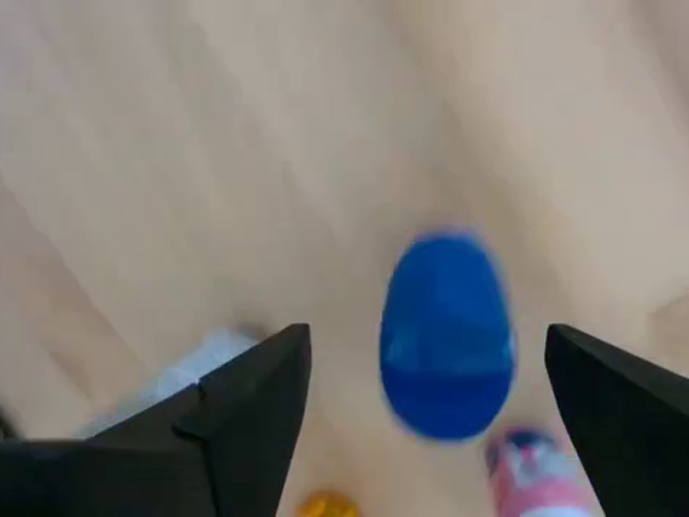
How far must the jaws travel forward to reach the level of the blue cap at (447, 352)? [mm] Digits only.
22
To center the blue cap at (447, 352) on the gripper's axis, what sideways and vertical motion is required? [mm] Digits only. Count right and down as positive.
6, 17
